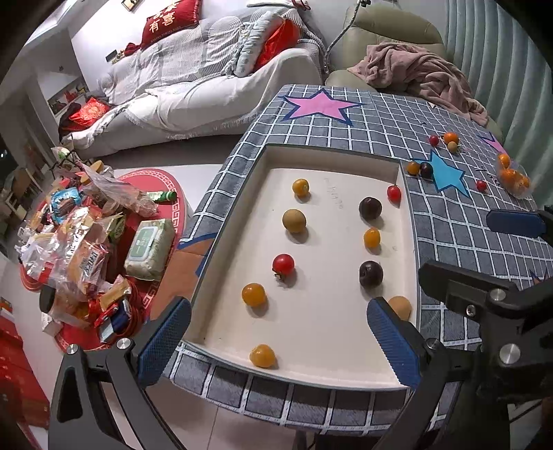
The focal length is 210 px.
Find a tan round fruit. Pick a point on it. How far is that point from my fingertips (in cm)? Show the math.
Where the fingertips would meet: pixel (278, 292), depth ≈ 13.1 cm
Tan round fruit: pixel (294, 221), depth ≈ 23.3 cm
Forward = object depth - fingertip depth = 23.3 - 13.1 = 10.2 cm
Right of the fingertips ≈ 1.7 cm
Down from the fingertips ≈ -5.2 cm
Total distance = √(forward² + right² + down²) = √(10.2² + 1.7² + (-5.2)²) = 11.6 cm
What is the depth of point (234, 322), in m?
0.200
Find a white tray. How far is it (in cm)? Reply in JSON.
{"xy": [314, 321], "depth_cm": 19.3}
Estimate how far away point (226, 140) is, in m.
1.345
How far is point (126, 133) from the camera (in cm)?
120.0
